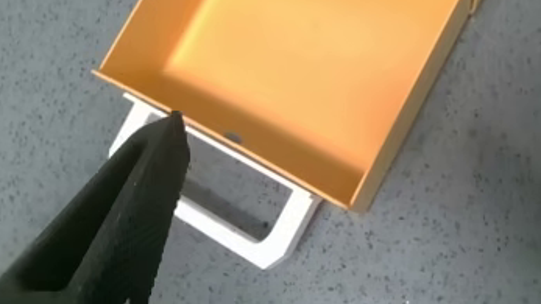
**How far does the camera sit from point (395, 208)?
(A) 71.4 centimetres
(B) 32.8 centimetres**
(B)

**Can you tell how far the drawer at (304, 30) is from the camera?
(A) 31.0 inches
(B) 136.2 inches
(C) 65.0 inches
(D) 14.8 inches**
(D)

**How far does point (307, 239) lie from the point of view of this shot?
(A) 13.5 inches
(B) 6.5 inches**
(A)

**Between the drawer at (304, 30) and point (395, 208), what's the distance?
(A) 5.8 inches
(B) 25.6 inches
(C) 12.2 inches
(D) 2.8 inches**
(A)

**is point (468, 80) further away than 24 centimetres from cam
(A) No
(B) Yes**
(B)

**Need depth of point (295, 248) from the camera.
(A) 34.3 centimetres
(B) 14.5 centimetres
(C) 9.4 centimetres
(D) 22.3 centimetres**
(A)

